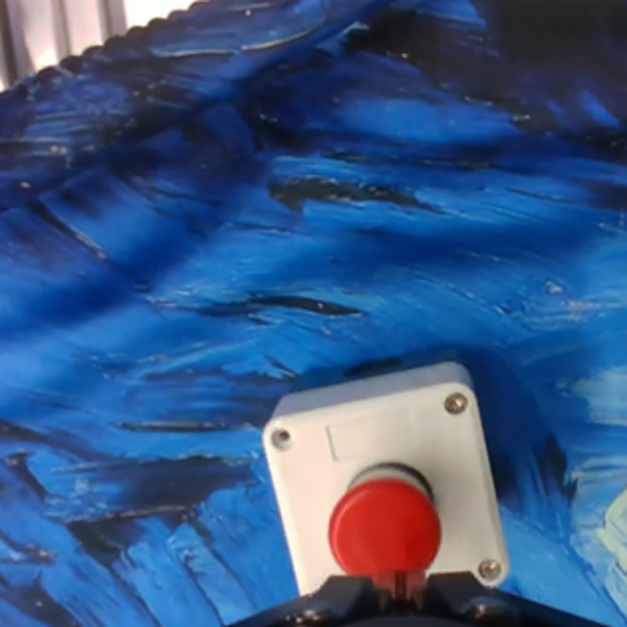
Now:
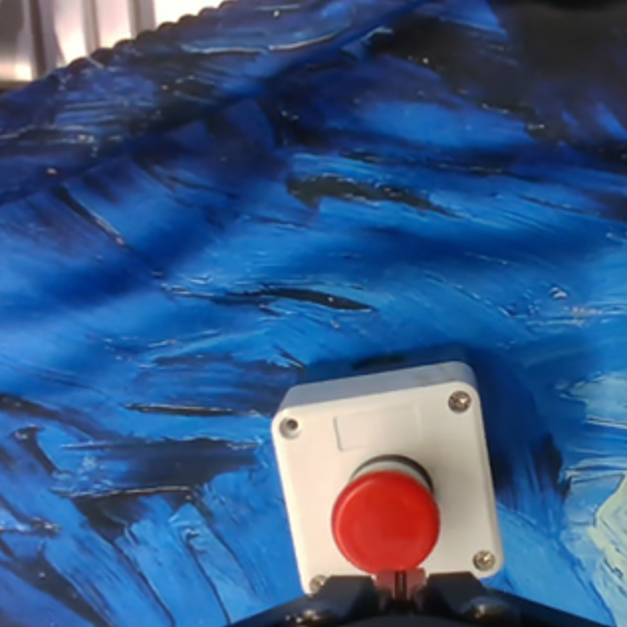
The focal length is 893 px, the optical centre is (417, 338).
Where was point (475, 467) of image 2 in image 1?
[475, 471]
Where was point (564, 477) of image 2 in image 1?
[570, 478]
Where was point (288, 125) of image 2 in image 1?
[267, 128]
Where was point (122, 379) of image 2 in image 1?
[111, 398]
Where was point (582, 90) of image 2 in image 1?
[567, 78]
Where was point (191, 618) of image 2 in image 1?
out of view
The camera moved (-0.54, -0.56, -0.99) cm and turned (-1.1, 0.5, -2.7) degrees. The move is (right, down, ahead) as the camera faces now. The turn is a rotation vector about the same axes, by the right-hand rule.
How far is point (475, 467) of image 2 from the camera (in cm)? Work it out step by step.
In image 1: (475, 471)
Lens distortion: small
With the camera's turn undone = (475, 471) rotated by (1.1, -0.5, 2.7) degrees = (461, 456)
Parallax in x = 461 - 475 = -14 px
Pixels from centre = 461 - 417 = 44 px
Depth = (focal length · move right - pixels from centre · move ahead) / parallax = (893 · (-0.54) - 44 · (-0.99)) / (-14) = (-482.22 - (-43.56)) / (-14) = -438.66 / (-14) = 31.3 cm
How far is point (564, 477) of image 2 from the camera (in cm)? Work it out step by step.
In image 1: (570, 478)
Lens distortion: small
With the camera's turn undone = (570, 478) rotated by (1.1, -0.5, 2.7) degrees = (555, 467)
Parallax in y = 467 - 477 = -10 px
Pixels from centre = 467 - 338 = 129 px
Depth = (focal length · move down - pixels from centre · move ahead) / parallax = (893 · (-0.56) - 129 · (-0.99)) / (-10) = (-500.08 - (-127.71)) / (-10) = -372.37 / (-10) = 37.2 cm
